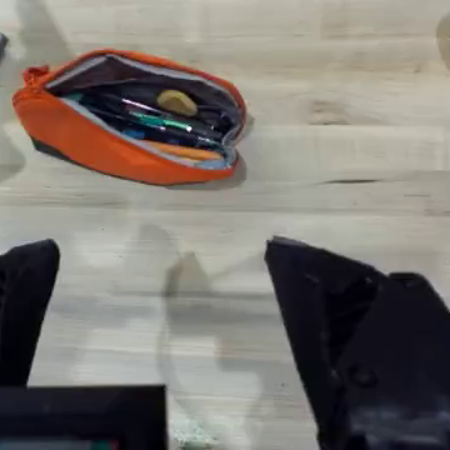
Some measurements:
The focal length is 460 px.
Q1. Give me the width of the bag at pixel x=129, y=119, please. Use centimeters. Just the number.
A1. 11.6

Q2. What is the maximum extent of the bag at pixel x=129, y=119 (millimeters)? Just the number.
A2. 212

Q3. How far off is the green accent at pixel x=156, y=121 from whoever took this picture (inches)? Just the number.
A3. 17.7

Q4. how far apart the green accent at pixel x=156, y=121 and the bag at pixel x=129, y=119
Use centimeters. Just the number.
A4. 2.8

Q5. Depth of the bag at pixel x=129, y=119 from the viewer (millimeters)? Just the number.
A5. 454

